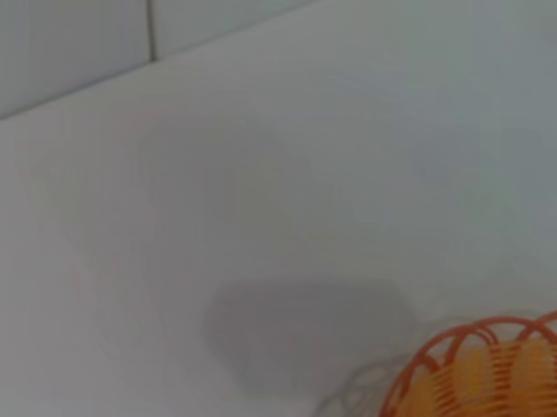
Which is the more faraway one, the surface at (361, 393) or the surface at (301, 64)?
The surface at (301, 64).

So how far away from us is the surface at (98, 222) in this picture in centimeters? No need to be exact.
About 30 cm.

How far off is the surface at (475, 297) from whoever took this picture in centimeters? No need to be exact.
About 29 cm.

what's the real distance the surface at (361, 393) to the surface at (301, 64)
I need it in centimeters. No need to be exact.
About 25 cm.

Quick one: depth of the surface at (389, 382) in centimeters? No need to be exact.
About 26 cm.

